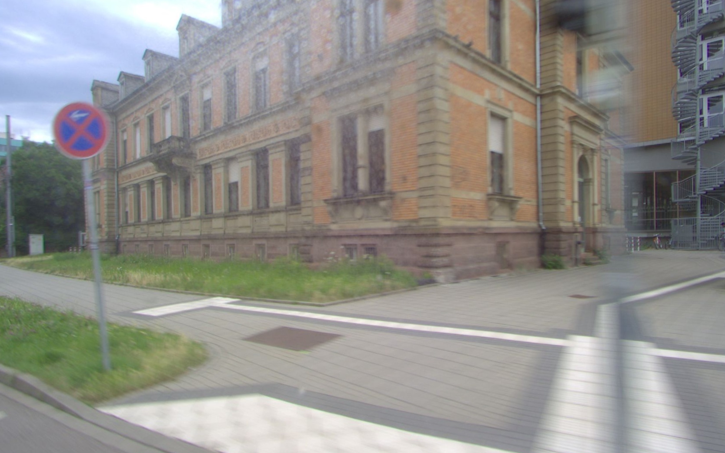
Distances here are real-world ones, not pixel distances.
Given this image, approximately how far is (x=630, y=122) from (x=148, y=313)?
842cm

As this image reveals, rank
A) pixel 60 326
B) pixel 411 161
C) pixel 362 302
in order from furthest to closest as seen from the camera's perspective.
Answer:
pixel 411 161
pixel 362 302
pixel 60 326

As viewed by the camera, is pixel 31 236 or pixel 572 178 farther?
pixel 31 236

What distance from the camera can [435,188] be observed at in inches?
458

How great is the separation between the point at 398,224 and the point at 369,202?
1377mm

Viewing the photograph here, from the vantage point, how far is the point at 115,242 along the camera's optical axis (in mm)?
32353

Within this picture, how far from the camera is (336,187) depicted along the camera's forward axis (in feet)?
47.7

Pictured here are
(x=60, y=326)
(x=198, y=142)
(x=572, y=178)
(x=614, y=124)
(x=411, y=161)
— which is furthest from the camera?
(x=198, y=142)

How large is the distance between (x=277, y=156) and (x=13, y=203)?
3610 centimetres

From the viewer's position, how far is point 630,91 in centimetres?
257

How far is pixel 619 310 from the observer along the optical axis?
25.0 ft

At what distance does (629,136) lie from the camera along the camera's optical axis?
2.50 meters

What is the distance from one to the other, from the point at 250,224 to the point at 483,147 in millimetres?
11076

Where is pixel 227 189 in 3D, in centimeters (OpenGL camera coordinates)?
(-677, 177, -2157)

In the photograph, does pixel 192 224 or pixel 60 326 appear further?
pixel 192 224

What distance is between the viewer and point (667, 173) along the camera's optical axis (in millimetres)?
36841

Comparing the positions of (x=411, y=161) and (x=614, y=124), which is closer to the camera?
(x=614, y=124)

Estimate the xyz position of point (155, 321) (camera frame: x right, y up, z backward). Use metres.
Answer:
(-3.62, -1.60, -7.44)

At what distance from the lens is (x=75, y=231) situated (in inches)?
1725

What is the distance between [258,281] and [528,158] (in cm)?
1112

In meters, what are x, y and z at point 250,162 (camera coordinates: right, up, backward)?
(-5.16, 2.81, -19.80)

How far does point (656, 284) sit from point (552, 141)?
21.9ft

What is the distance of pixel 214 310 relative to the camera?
843cm
